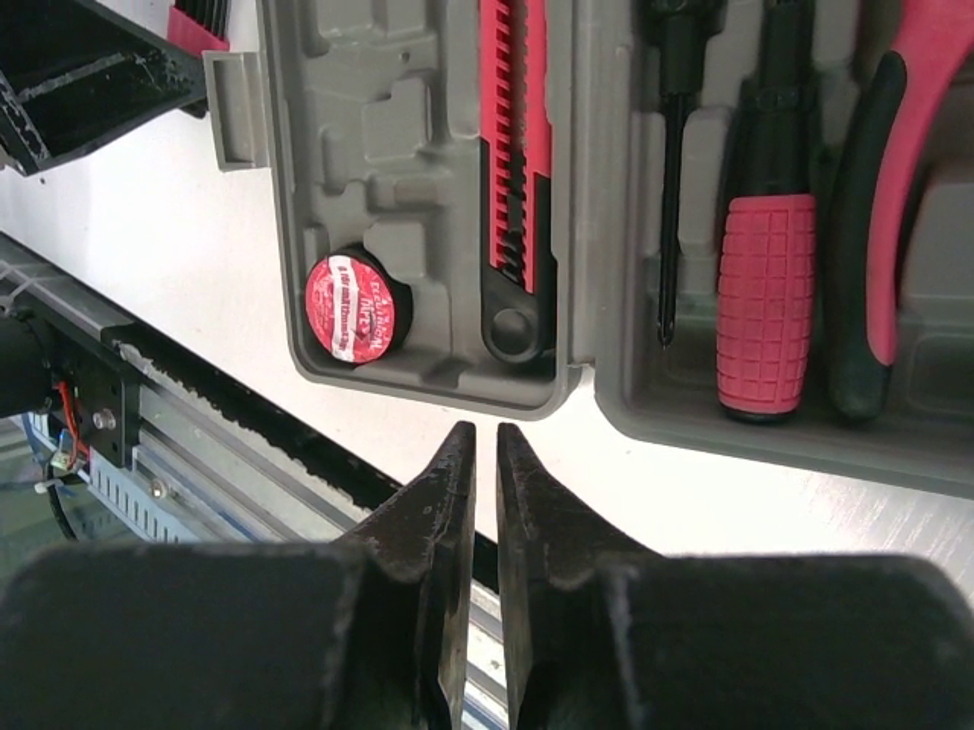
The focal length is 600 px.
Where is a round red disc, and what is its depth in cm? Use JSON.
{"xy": [350, 304], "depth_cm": 22.4}
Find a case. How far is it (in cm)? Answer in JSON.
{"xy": [356, 102], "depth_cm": 21.4}
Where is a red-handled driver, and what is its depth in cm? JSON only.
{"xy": [766, 292], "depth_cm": 14.4}
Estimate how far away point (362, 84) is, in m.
0.211
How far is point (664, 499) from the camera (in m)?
0.192
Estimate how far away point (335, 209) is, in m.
0.232
